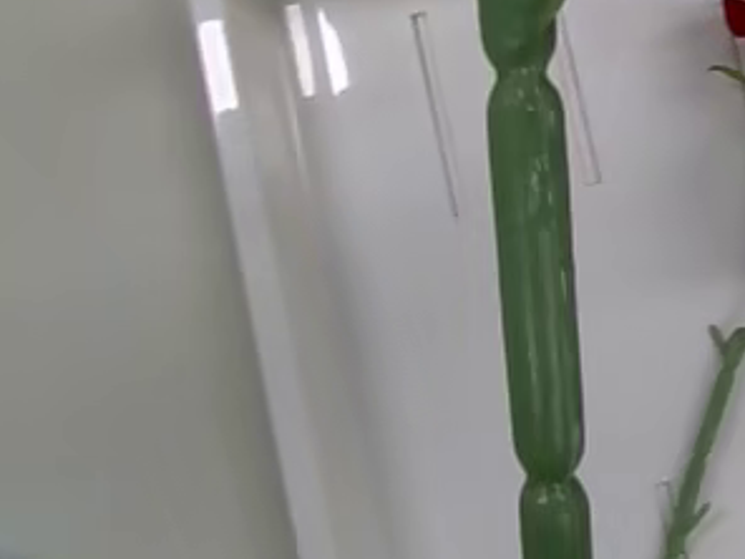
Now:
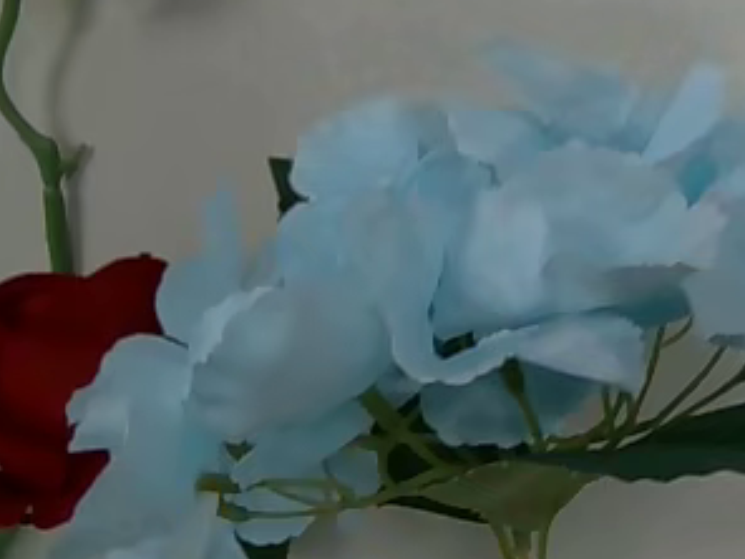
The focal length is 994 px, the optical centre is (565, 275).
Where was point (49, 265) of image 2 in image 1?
out of view
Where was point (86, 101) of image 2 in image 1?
out of view
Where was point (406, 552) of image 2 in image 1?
out of view
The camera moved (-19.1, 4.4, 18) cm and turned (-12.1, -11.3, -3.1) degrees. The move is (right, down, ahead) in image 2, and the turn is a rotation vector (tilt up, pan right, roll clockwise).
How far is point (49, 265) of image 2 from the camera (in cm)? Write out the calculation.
Same point in image 1: out of view, so can't triangulate
Estimated depth ≈ 30.2 cm
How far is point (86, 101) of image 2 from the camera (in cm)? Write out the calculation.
Same point in image 1: out of view, so can't triangulate
Estimated depth ≈ 29.0 cm
